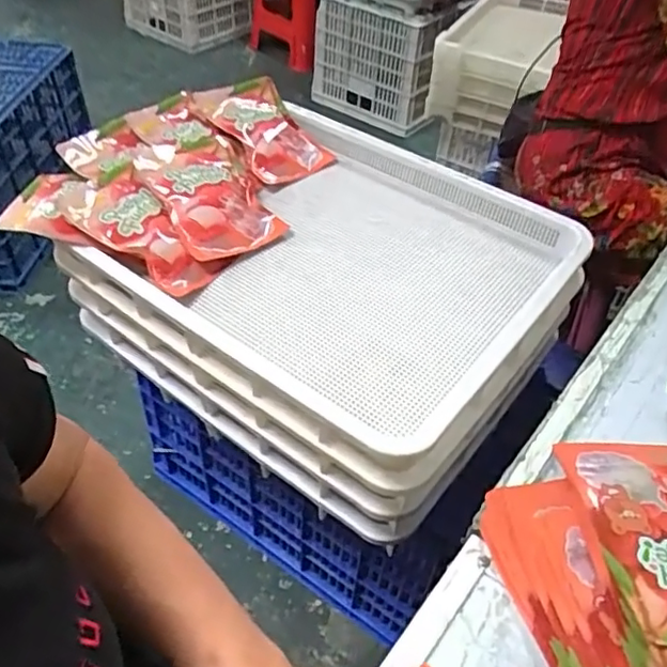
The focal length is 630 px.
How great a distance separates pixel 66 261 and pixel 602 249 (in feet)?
2.878

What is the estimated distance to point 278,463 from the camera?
813mm

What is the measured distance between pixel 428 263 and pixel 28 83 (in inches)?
51.52

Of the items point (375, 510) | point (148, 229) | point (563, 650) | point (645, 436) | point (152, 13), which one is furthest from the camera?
point (152, 13)

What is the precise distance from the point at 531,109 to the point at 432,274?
0.500 meters

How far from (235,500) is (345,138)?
26.76 inches

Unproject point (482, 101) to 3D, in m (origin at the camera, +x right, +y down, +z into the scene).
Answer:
(0.341, -0.532, 1.432)

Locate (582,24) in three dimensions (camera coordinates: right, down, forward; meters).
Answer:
(0.382, -0.476, 0.960)

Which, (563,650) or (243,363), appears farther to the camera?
(243,363)

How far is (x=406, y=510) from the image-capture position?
70.9cm

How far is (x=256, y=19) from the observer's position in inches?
103.29

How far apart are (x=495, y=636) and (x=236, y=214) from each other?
62.1 cm

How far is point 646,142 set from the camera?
105.9cm

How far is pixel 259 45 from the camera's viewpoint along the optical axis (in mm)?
2655

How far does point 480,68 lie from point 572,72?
38.7 centimetres

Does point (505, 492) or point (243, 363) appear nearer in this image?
point (505, 492)

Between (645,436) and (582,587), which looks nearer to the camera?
(582,587)

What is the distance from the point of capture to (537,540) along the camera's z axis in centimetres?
56.0

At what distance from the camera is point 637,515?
0.546 meters

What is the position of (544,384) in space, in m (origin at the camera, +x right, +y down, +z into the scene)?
(0.348, 0.084, 1.031)

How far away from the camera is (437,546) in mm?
927

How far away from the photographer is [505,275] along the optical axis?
87.1cm

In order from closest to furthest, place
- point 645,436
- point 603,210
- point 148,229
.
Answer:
point 645,436 → point 148,229 → point 603,210
